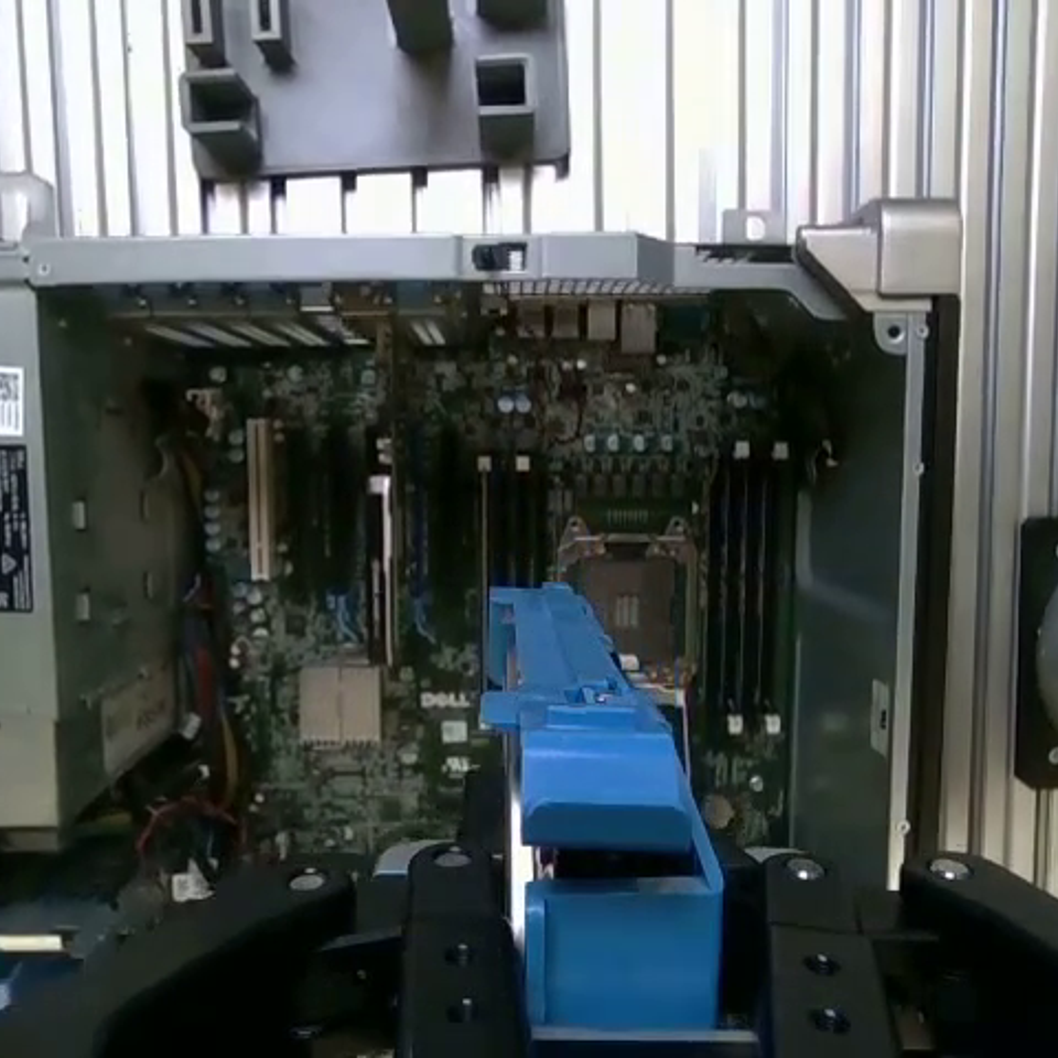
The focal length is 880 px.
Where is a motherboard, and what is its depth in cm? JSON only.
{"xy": [602, 446], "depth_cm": 47.3}
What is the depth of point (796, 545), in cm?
47.9
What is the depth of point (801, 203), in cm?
47.6
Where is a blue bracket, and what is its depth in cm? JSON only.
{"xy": [618, 948], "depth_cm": 10.4}
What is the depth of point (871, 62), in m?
0.470
